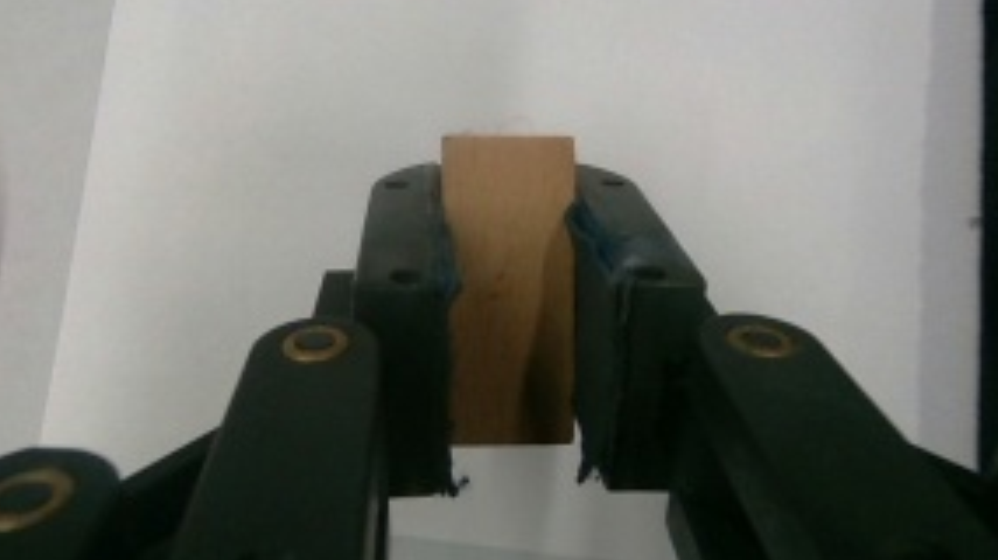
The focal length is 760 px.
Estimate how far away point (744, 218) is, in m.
0.13
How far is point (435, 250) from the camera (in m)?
0.09
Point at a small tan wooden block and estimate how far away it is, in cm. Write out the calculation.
Location: (506, 173)
Opposite edges: (507, 138), (507, 442)
Apparent span = 442 - 138 = 304 px
True span ≈ 4.0 cm
Distance from the camera = focal length * true span / apparent span = 760 * 4.0 / 304 = 10.0 cm
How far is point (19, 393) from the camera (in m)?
0.14
